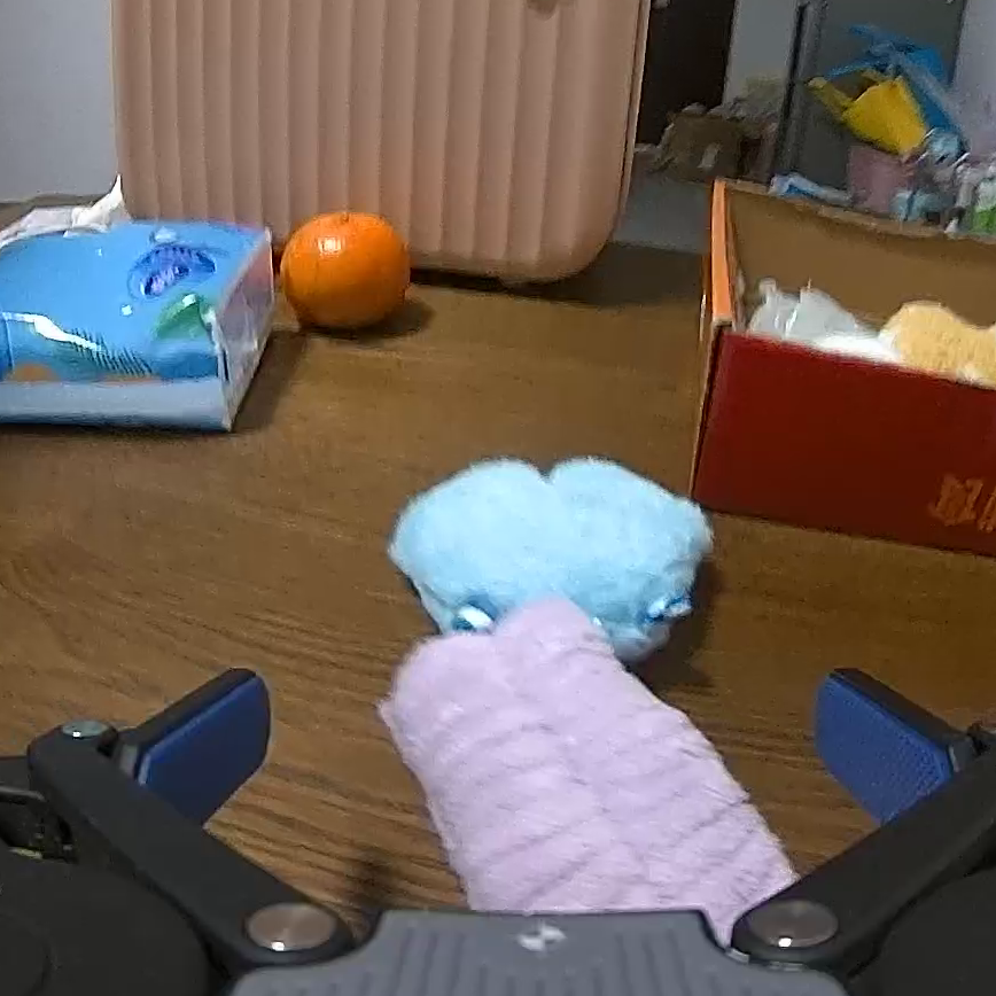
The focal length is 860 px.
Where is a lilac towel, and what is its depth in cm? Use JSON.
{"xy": [582, 778], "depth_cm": 14.7}
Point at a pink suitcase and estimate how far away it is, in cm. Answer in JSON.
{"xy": [383, 53], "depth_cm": 39.9}
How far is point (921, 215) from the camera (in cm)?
205.4
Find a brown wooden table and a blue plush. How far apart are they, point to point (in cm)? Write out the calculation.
Brown wooden table: at (31, 549), depth ≈ 25.4 cm
Blue plush: at (552, 544), depth ≈ 22.3 cm
Gap in the image plane ≈ 17.7 cm
Depth gap = 25.4 - 22.3 = 3.1 cm
Distance = √(gap in the image plane² + depth gap²) = √(17.7² + 3.1²) = 18.0 cm
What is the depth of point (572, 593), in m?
0.213
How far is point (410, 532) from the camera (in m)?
0.242
